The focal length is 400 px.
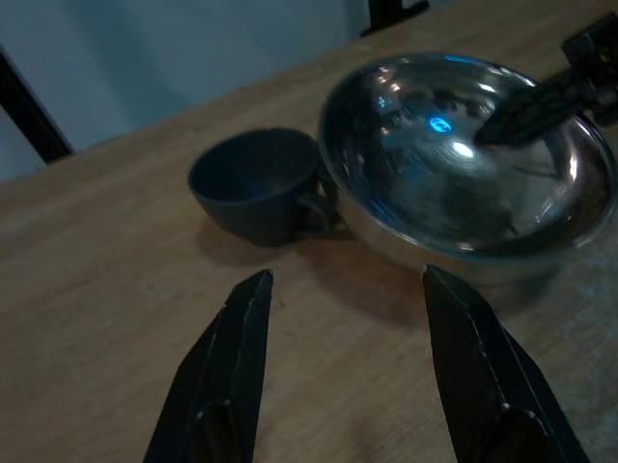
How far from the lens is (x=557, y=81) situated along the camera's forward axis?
0.789 feet

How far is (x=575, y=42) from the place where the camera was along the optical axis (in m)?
0.22

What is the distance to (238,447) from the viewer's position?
71 millimetres

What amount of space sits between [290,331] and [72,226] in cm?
27.6

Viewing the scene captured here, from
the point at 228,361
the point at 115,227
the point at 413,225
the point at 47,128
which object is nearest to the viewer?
the point at 228,361

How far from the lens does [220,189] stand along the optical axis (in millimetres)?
316

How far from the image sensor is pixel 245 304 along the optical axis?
0.281 ft

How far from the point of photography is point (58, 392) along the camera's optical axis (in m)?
0.25

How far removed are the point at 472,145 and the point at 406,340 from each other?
15.7cm

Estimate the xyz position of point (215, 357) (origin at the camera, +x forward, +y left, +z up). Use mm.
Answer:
(72, 18, -24)

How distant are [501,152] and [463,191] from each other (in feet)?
0.14

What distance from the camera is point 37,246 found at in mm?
378

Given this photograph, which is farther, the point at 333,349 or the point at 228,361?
the point at 333,349

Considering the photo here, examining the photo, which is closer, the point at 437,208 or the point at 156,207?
the point at 437,208

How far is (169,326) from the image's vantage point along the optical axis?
271mm

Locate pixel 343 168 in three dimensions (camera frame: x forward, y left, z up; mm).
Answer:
(264, -20, 40)

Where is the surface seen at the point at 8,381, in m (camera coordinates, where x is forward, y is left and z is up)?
(0.262, 0.204, -0.104)

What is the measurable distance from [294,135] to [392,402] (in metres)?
0.21

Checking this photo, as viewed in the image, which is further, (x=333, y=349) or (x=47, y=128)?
(x=47, y=128)

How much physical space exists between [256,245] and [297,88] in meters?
0.32

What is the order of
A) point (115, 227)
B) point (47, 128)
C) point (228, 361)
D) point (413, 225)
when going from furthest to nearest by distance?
point (47, 128)
point (115, 227)
point (413, 225)
point (228, 361)

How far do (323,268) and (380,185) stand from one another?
71 millimetres

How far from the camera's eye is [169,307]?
11.21 inches
